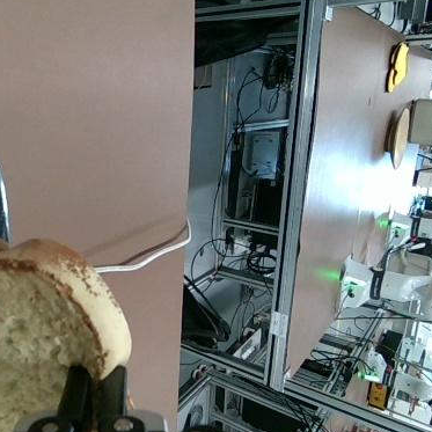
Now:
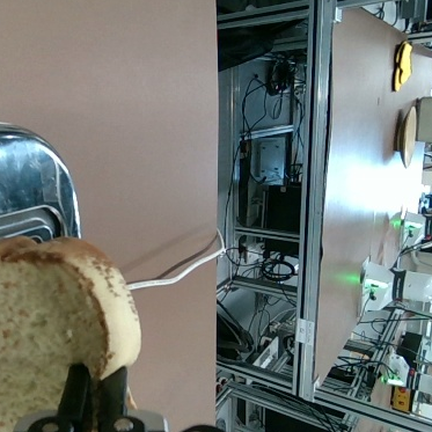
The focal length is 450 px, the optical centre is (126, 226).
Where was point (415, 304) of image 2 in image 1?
[392, 303]
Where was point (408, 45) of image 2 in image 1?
[404, 47]
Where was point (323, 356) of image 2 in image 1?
[296, 348]
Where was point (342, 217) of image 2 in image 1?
[323, 214]
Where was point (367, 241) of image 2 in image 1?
[350, 239]
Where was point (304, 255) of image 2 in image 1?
[281, 249]
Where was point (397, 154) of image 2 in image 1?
[387, 155]
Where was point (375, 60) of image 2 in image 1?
[368, 60]
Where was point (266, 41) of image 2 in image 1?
[260, 35]
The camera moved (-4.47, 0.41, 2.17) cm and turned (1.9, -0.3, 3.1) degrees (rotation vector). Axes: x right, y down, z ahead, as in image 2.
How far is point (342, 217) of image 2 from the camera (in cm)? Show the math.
In image 1: (323, 214)
Lens distortion: small
Corrected for the turn = (323, 214) rotated by (-1.9, 0.3, -3.1) degrees = (325, 218)
Shift in x = 325 − 342 = -17 px
Pixels from centre = 325 − 126 = 199 px
Depth = (focal length × move right − pixels from centre × move ahead) ÷ shift = (450 × (-4.47) − 199 × 2.17) ÷ (-17) = (-2011.5 − 431.83) ÷ (-17) = -2443.33 ÷ (-17) = 143.7 cm
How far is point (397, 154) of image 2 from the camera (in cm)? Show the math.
In image 1: (387, 155)
Lens distortion: small
Corrected for the turn = (387, 155) rotated by (-1.9, 0.3, -3.1) degrees = (385, 156)
Shift in x = 385 − 397 = -12 px
Pixels from centre = 385 − 126 = 259 px
Depth = (focal length × move right − pixels from centre × move ahead) ÷ shift = (450 × (-4.47) − 259 × 2.17) ÷ (-12) = (-2011.5 − 562.03) ÷ (-12) = -2573.53 ÷ (-12) = 214.5 cm
